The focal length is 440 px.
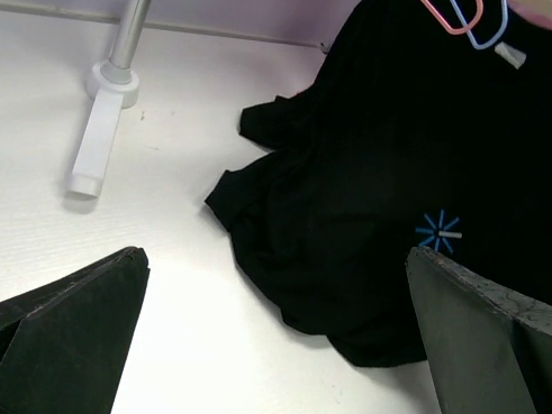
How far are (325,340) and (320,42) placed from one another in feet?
2.251

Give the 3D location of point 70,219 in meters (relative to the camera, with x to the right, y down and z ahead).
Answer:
(-0.190, 0.011, 0.414)

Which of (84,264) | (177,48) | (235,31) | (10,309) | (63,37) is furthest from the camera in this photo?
(235,31)

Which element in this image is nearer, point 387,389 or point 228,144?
point 387,389

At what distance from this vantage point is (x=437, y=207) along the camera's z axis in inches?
18.50

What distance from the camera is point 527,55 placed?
40.9 cm

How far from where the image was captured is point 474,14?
437mm

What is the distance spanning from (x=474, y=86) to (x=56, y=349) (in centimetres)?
45.7

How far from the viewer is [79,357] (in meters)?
0.105

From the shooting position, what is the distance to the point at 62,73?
1.737 ft

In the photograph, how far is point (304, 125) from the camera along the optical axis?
580mm

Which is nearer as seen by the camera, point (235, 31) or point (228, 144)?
point (228, 144)

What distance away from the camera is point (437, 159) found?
47.3cm

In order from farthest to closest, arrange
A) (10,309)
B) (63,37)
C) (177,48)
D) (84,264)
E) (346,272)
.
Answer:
1. (177,48)
2. (63,37)
3. (346,272)
4. (84,264)
5. (10,309)

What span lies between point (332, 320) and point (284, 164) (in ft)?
0.685

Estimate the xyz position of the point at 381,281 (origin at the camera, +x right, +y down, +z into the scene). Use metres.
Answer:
(0.110, 0.077, 0.451)

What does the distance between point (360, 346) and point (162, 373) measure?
0.195 metres

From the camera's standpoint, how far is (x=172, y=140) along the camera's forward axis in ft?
1.770

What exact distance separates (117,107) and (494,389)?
19.63 inches

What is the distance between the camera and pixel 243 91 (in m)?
0.677

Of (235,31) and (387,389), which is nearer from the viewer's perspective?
(387,389)

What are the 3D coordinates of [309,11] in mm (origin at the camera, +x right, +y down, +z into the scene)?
(66, -381, 851)

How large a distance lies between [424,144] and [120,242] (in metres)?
0.334
